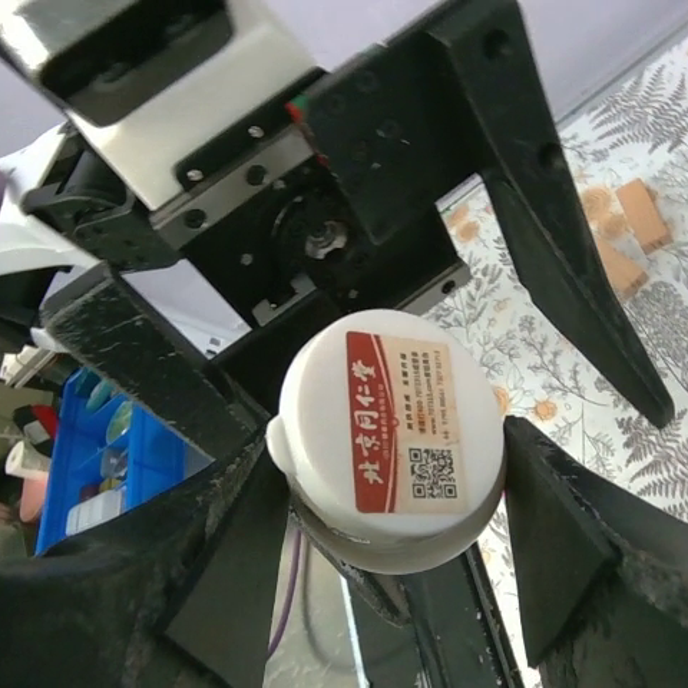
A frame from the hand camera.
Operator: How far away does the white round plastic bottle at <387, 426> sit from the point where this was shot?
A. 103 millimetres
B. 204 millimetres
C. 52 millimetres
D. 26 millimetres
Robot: A.
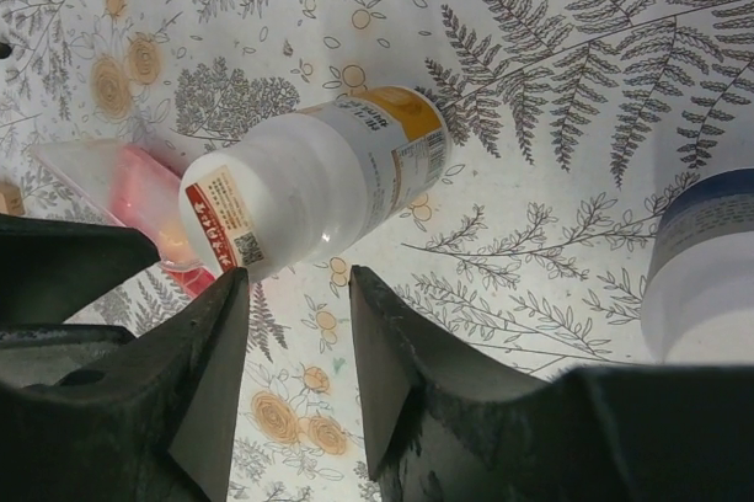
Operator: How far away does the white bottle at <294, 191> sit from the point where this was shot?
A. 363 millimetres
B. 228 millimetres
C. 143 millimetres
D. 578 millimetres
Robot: C.
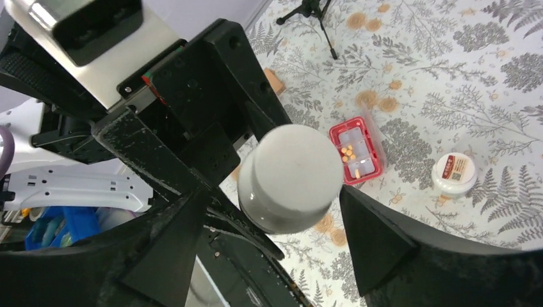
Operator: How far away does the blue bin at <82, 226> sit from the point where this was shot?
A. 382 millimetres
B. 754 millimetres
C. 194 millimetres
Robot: B.
